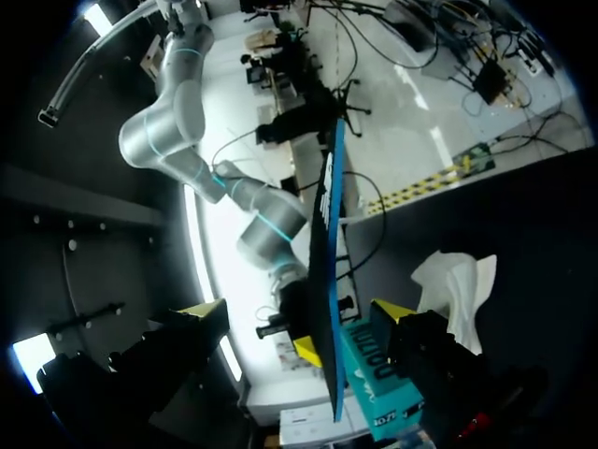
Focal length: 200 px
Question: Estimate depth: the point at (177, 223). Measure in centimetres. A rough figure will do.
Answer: approx. 283 cm

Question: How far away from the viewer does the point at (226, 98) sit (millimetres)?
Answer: approx. 3276 mm

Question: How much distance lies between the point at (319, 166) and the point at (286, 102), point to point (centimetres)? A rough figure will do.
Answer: approx. 131 cm

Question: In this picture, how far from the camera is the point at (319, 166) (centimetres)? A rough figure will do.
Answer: approx. 331 cm

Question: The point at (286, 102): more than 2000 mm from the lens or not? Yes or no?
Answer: yes

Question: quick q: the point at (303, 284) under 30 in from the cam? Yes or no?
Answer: yes

